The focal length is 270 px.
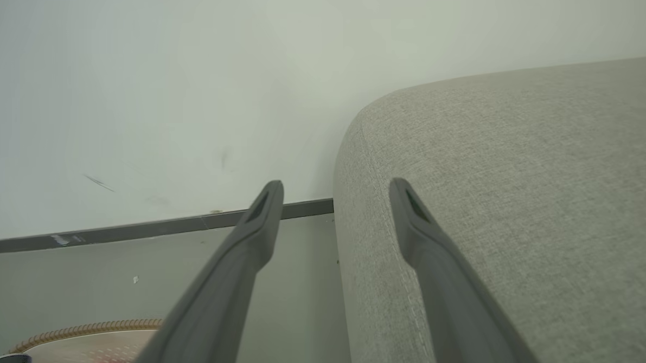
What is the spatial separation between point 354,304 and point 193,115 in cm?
38.7

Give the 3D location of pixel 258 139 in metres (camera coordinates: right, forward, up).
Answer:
(-0.113, 0.479, 0.076)

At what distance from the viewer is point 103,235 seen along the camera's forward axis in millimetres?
624

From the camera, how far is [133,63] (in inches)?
14.76

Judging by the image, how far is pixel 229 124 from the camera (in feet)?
1.491

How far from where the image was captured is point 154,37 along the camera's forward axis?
13.93 inches

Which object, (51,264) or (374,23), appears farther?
(51,264)

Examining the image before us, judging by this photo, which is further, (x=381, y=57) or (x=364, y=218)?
(x=381, y=57)

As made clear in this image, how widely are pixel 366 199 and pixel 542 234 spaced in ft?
0.386

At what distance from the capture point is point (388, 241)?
0.182 metres

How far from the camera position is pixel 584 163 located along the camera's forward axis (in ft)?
0.513

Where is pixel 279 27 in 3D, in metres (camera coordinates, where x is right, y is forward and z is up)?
(-0.058, 0.356, 0.208)

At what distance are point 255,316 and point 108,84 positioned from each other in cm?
44.5

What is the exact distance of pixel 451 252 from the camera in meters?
0.073

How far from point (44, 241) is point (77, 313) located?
0.839 feet

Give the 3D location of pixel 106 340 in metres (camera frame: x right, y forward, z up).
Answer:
(-0.285, 0.345, -0.211)

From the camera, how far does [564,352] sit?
0.102m

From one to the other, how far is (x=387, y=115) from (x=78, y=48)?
16.95 inches

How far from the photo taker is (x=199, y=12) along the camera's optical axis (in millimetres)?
338

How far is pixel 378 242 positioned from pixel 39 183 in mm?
689

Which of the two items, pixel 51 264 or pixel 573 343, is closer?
pixel 573 343

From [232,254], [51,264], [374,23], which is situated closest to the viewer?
[232,254]

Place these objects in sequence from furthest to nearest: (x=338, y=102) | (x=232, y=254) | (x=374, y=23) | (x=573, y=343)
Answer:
(x=338, y=102), (x=374, y=23), (x=573, y=343), (x=232, y=254)
